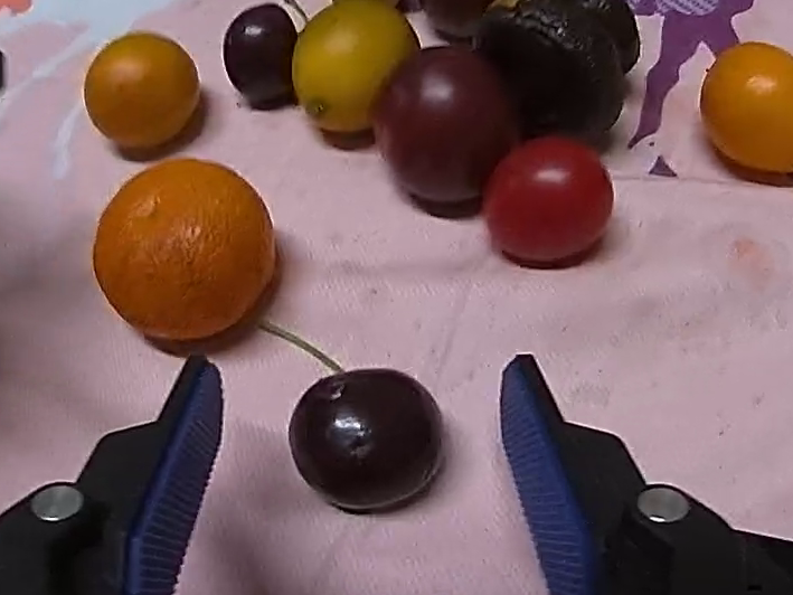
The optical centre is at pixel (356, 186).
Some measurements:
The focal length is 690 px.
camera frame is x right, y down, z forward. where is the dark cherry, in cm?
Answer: (0.1, 4.4, 12.0)
